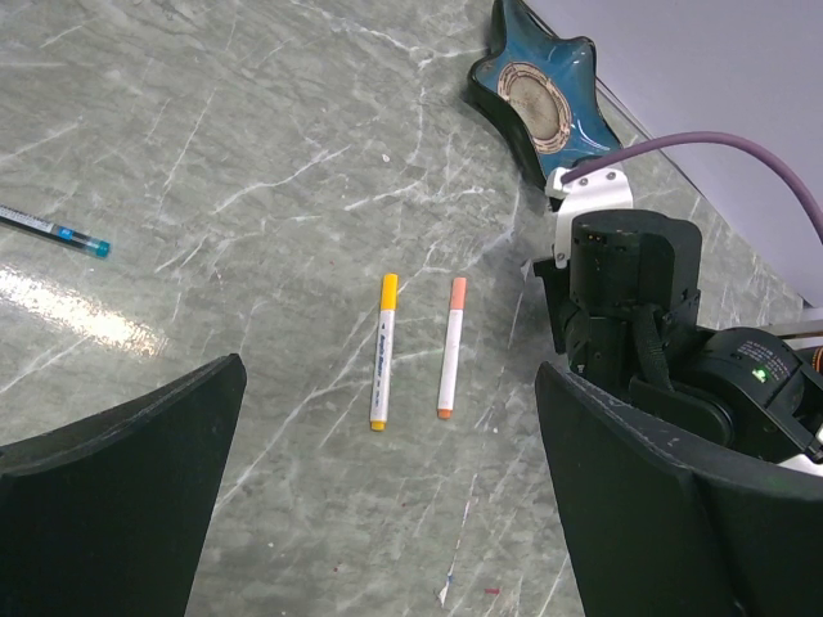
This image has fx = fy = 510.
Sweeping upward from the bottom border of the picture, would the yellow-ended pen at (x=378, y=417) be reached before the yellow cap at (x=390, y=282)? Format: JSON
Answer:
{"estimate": "yes"}
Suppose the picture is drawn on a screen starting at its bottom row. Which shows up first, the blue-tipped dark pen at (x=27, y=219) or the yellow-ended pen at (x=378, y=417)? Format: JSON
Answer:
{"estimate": "the yellow-ended pen"}
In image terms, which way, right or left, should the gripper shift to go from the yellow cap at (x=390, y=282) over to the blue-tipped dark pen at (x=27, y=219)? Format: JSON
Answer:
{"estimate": "left"}
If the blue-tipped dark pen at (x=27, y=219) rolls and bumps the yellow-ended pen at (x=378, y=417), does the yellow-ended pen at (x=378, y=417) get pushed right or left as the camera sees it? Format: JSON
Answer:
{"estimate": "right"}
